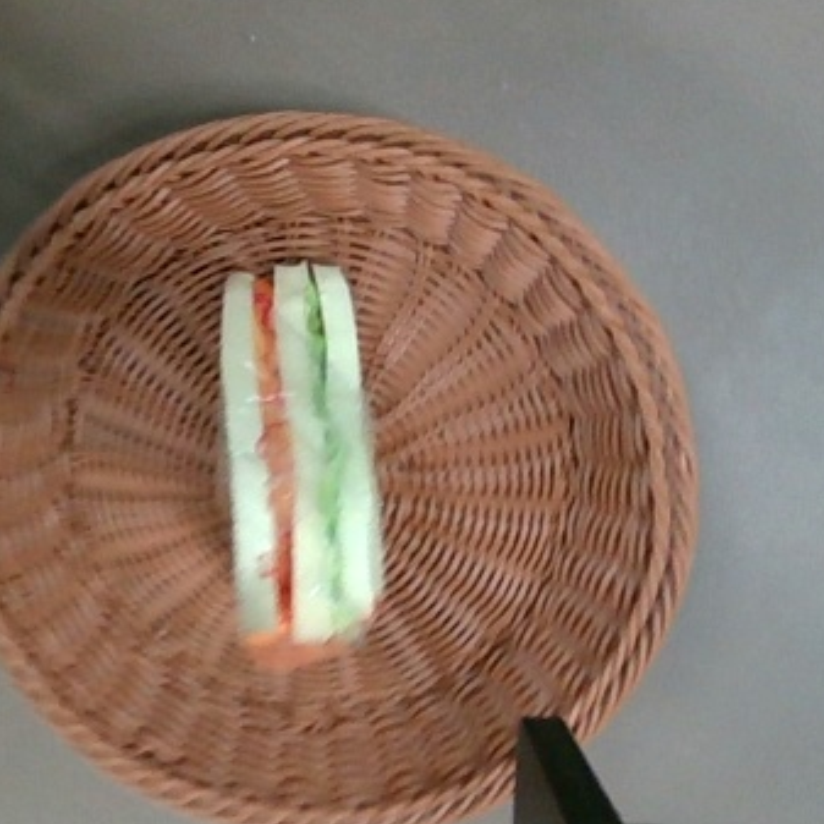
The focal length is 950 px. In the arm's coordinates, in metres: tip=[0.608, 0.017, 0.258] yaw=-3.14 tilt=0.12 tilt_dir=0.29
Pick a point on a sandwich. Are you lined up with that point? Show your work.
Sandwich: pixel (297, 456)
Going straight down, the gripper lands at: (327, 493)
Error right in the picture ≈ -0.012 m
Error up in the picture ≈ 0.011 m
Picture right, in the arm's axes = (cos(yaw), sin(yaw)) = (cos(-3.14), sin(-3.14)) = (-1.000, -0.002)
Picture up, in the arm's axes = (-sin(yaw), cos(yaw)) = (0.002, -1.000)
Move = error right × picture right + error up × picture up = -0.012 × (-1.000, -0.002) + 0.011 × (0.002, -1.000) = (0.012, -0.011) m
Goal = tip + move = (0.608, 0.017) + (0.012, -0.011) = (0.620, 0.006) m
Length of the move = √(0.012² + (-0.011)²) = 0.016 m
Lined up (within 0.02 m)? 0.016 < 0.02, so yes
